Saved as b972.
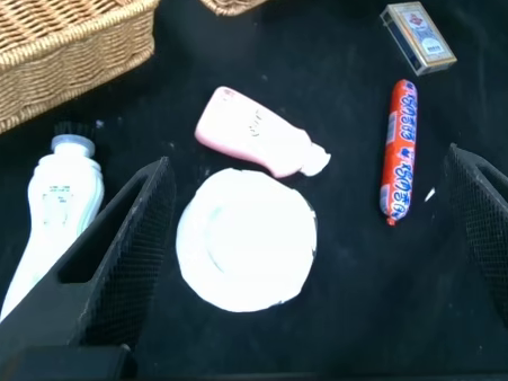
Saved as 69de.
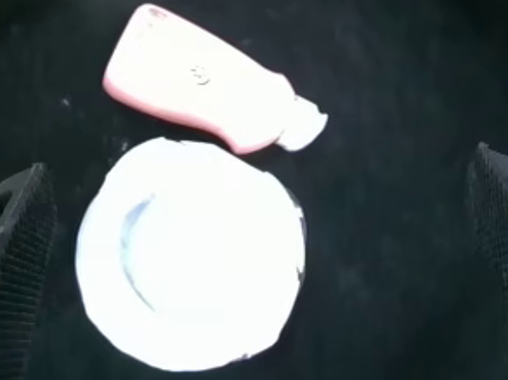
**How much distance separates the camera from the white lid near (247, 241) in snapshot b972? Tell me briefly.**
About 25.6 centimetres from the camera.

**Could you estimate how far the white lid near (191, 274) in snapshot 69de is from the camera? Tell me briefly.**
Roughly 24.1 centimetres.

